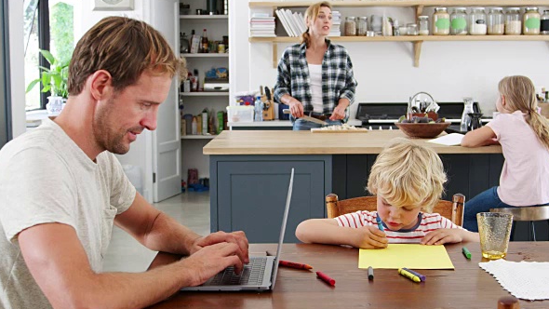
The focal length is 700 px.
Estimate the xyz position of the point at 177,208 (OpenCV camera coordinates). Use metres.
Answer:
(-0.96, 0.53, 6.91)

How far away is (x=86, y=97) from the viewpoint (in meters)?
1.50

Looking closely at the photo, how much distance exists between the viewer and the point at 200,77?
8.30m

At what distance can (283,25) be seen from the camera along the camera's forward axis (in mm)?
6371

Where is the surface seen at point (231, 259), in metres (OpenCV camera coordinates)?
(-0.10, 0.23, 1.54)

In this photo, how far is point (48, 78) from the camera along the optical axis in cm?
623

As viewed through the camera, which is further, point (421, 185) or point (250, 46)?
point (250, 46)

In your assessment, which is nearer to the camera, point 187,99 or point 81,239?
point 81,239

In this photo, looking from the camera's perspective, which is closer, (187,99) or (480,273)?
(480,273)

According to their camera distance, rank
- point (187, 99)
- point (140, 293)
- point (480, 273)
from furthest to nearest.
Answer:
point (187, 99)
point (480, 273)
point (140, 293)

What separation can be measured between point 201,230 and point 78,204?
4.38 meters

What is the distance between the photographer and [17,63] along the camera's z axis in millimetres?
4354

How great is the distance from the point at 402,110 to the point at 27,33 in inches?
142

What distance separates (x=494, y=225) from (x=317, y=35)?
342 centimetres

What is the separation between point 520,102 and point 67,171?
2.69 m

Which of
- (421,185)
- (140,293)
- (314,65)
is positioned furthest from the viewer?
(314,65)

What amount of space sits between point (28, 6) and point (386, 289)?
19.9ft

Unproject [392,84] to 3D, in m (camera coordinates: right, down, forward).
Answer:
(1.10, -0.66, 6.55)

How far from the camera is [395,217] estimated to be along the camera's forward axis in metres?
1.95

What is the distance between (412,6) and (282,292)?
5.36 m

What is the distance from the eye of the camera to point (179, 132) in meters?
7.69

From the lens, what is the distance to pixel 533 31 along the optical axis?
6.26 m

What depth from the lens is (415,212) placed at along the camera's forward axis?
1.97 m
